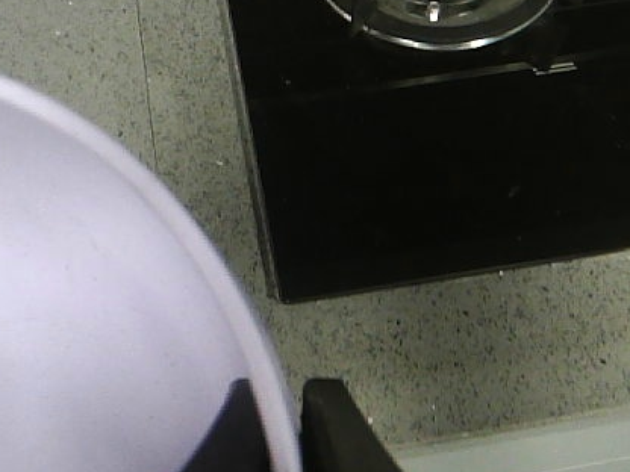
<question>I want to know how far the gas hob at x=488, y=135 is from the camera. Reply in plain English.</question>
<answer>From the viewpoint of this photo, the gas hob at x=488, y=135 is 455 mm away.</answer>
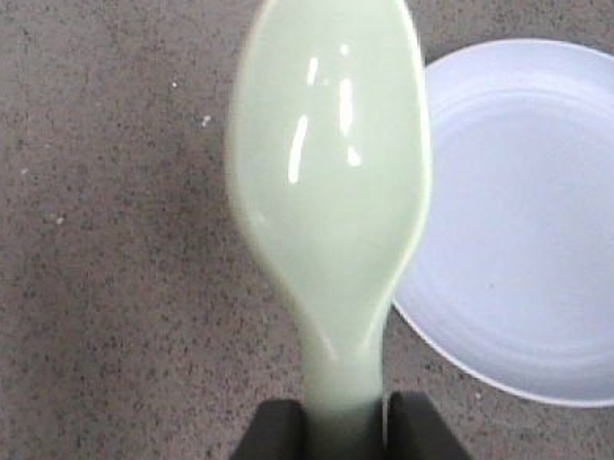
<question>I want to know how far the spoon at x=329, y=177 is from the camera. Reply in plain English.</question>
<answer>From the viewpoint of this photo, the spoon at x=329, y=177 is 118 mm away.</answer>
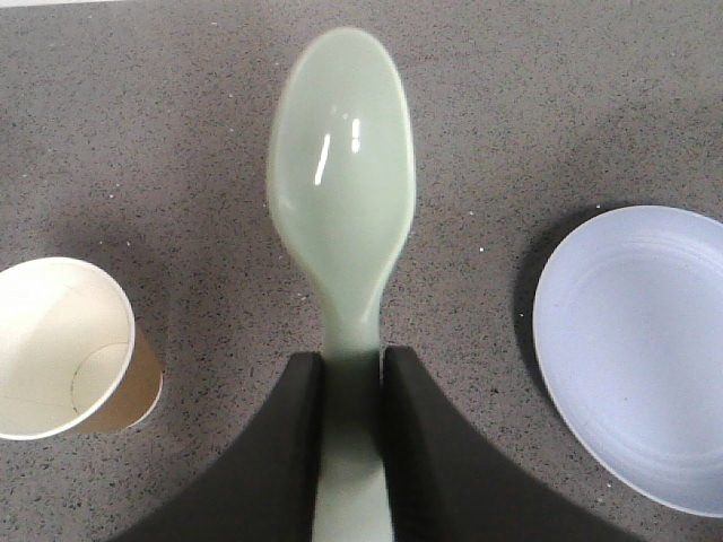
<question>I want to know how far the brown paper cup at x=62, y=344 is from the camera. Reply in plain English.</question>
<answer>From the viewpoint of this photo, the brown paper cup at x=62, y=344 is 353 mm away.</answer>
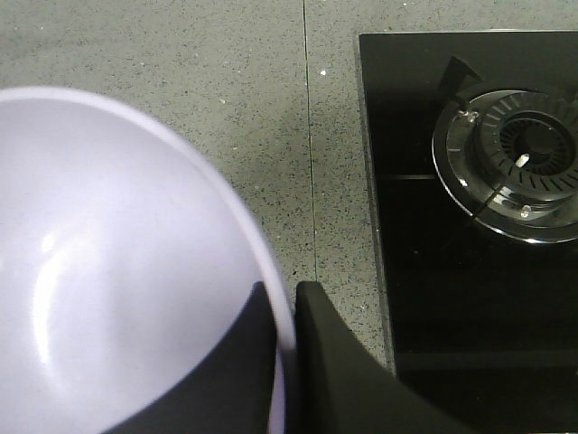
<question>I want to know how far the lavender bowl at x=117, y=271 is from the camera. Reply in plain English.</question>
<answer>From the viewpoint of this photo, the lavender bowl at x=117, y=271 is 167 mm away.</answer>
